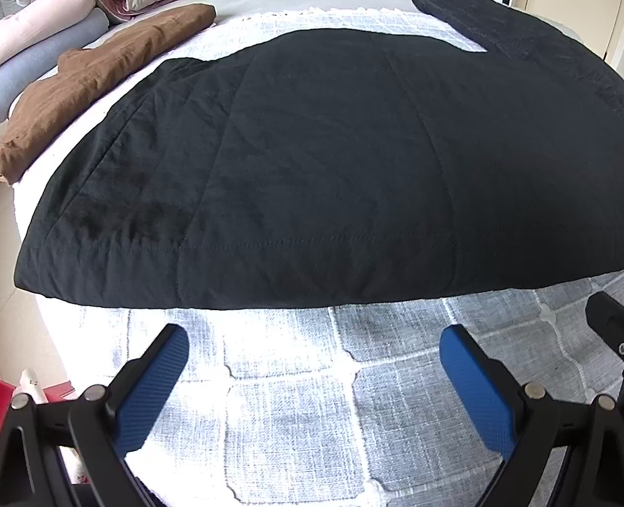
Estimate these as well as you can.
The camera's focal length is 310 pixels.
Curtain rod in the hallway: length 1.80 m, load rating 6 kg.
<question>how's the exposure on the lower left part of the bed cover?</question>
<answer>Very bright, partly washed out</answer>
<question>Less than 4 in between the lens and the black quilted garment at column 350, row 168? (yes/no)</question>
<answer>No</answer>
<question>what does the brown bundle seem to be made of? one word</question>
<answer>Fabric</answer>
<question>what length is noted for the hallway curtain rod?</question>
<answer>The hallway curtain rod is noted as 1.80 m long.</answer>
<question>How far is the bed cover at column 300, row 402 from where the picture was taken in inches?</question>
<answer>5.9</answer>
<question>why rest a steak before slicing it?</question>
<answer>So it keeps more of its juices</answer>
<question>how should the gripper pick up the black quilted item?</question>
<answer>Pinch a fold near its edge and lift slowly so it doesn't drag the cover underneath.</answer>
